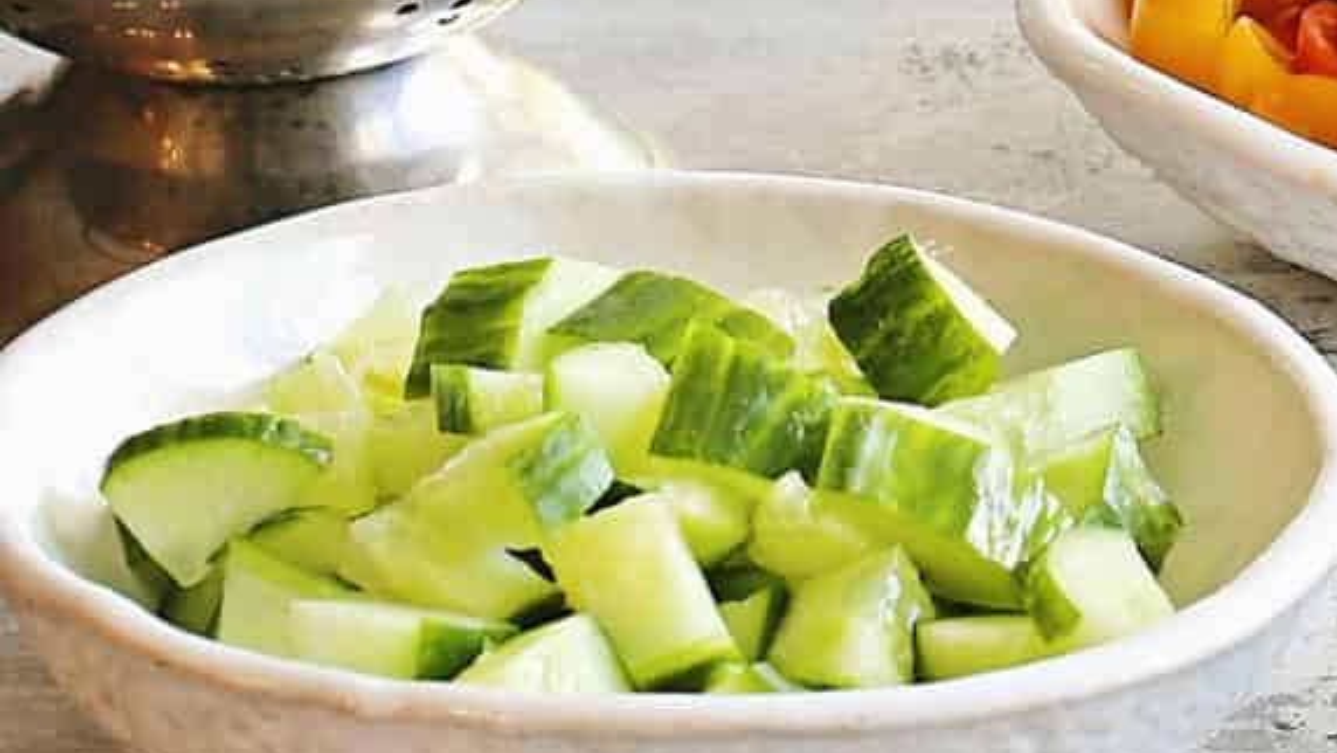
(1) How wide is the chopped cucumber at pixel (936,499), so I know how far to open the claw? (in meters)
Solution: Approx. 0.025 m
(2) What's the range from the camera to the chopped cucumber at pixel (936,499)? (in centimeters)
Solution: Approx. 60.4 cm
